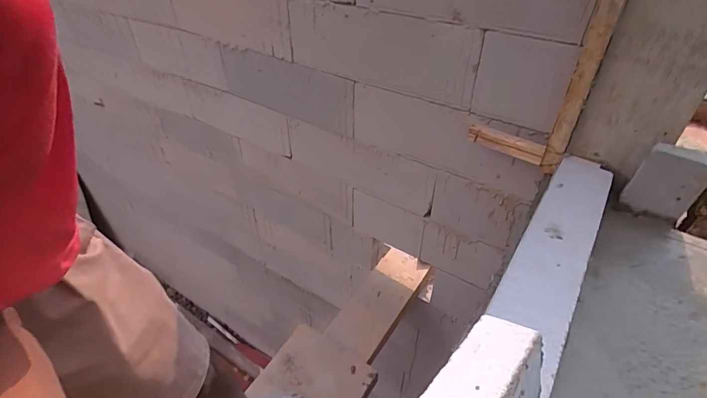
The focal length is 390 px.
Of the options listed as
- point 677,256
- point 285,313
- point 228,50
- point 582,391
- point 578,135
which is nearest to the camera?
point 582,391

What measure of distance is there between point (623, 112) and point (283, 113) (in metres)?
1.014

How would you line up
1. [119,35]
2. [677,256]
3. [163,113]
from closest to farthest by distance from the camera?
[677,256] < [119,35] < [163,113]

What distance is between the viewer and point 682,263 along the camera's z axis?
0.692 meters

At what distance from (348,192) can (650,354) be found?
102.7 cm

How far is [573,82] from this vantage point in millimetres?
786

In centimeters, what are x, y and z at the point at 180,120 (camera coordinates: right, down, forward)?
(-84.1, -38.2, 187.8)

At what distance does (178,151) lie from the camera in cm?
206.8

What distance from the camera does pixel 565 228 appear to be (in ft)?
2.181

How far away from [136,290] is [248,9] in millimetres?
1032

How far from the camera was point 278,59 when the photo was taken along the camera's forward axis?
129.8 centimetres

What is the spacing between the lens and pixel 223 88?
154.7 cm

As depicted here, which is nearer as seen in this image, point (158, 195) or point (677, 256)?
point (677, 256)

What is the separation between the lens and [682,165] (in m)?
0.718

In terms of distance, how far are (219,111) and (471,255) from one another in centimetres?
117.2

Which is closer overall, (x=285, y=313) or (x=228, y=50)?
(x=228, y=50)

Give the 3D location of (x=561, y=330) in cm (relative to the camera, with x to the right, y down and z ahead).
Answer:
(27.7, 17.5, 51.5)

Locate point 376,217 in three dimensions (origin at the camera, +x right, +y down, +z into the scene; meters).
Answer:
(0.086, 0.069, 1.428)

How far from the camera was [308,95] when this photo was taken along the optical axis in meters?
1.285

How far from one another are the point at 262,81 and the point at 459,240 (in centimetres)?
89.0

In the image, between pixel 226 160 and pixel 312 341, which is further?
pixel 226 160

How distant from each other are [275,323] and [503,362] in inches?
89.55

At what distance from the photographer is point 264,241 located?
78.27 inches
